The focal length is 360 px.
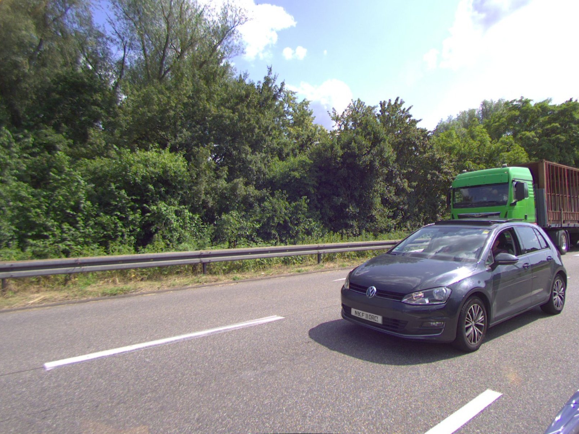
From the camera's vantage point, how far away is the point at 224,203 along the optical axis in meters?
14.4

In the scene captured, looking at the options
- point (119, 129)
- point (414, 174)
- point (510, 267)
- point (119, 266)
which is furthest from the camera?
point (414, 174)

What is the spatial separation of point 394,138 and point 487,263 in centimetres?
1804

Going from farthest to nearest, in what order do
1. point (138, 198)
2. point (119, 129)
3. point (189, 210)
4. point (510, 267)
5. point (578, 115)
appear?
point (578, 115) → point (119, 129) → point (189, 210) → point (138, 198) → point (510, 267)

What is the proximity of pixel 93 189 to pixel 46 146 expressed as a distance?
30.9ft

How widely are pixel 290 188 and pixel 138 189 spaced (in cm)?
659

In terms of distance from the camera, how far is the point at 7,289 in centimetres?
704

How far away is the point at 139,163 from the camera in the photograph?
12.2 m

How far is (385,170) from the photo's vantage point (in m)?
19.6

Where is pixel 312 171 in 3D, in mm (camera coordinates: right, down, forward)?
(1050, -2034, 16499)

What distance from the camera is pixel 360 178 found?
58.3ft

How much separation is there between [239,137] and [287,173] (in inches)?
113

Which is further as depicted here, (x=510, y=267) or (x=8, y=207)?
(x=8, y=207)

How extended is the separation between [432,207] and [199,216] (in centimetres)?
1431

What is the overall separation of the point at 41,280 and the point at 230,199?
24.1 ft

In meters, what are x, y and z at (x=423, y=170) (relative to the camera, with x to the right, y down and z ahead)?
(8.54, -2.88, 22.62)

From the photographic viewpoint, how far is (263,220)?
14.7 m

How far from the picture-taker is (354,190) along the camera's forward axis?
57.5ft

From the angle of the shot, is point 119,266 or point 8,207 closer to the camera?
point 119,266

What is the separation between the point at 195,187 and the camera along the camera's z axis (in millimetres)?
13242

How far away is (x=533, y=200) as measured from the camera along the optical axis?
13437 millimetres

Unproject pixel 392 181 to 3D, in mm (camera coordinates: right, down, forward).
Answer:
(5879, -1948, 20343)

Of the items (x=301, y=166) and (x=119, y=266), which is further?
(x=301, y=166)
